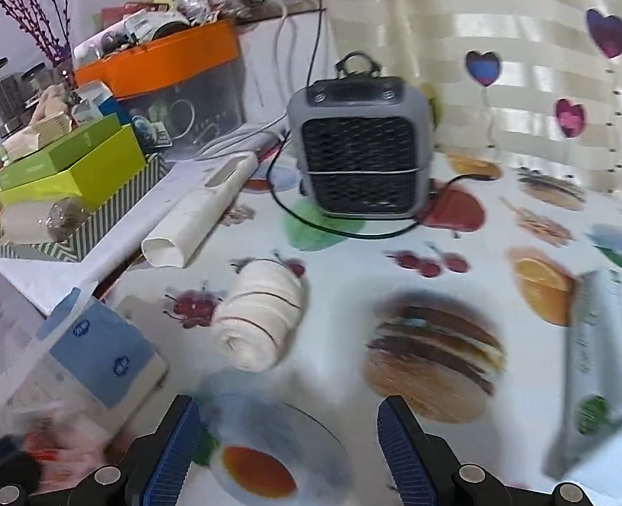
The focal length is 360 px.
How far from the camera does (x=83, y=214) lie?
15.96 inches

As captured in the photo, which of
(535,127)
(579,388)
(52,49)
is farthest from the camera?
(52,49)

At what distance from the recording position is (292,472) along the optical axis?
6.89 inches

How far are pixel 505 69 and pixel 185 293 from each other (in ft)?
1.432

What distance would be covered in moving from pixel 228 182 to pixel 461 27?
0.343 m

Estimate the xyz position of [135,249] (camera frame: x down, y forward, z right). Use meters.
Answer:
(-0.010, 0.417, -0.218)

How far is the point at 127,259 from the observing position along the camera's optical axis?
41.6 cm

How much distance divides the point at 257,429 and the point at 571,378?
0.206 metres

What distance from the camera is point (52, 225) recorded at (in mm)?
363

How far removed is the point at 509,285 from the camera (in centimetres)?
26.0

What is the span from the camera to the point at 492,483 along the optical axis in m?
0.065

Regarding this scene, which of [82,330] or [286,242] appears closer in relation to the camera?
[82,330]

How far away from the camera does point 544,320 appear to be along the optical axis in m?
0.229

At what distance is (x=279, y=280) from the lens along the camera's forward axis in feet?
0.791

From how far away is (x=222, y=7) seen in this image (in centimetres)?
49.3

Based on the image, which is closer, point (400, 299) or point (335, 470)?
point (335, 470)

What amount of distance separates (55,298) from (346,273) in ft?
1.085

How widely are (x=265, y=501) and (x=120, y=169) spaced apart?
0.485 meters

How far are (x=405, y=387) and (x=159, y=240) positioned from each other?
24.6 cm

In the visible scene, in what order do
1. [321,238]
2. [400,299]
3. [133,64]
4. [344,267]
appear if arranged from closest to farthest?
[400,299] < [344,267] < [321,238] < [133,64]

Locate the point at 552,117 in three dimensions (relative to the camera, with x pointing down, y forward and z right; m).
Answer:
(-0.181, 0.357, 0.299)

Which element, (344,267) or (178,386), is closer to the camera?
(178,386)

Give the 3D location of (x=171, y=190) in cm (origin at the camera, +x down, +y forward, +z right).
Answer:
(-9.5, 49.1, -19.8)
